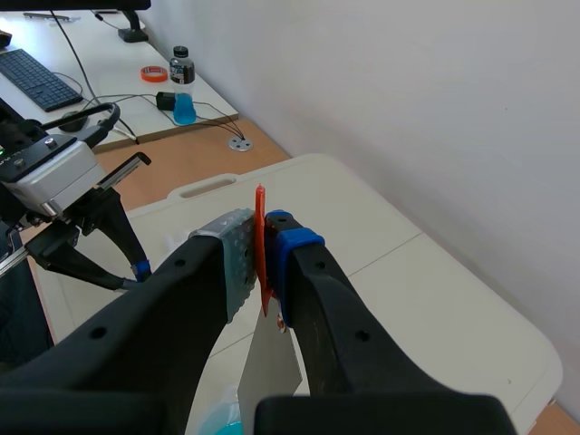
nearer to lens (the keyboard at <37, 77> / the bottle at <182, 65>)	The bottle
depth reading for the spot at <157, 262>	49.9 centimetres
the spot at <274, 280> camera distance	11.5 centimetres
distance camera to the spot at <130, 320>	6.7 centimetres
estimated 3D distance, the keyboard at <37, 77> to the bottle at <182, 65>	55.1 centimetres
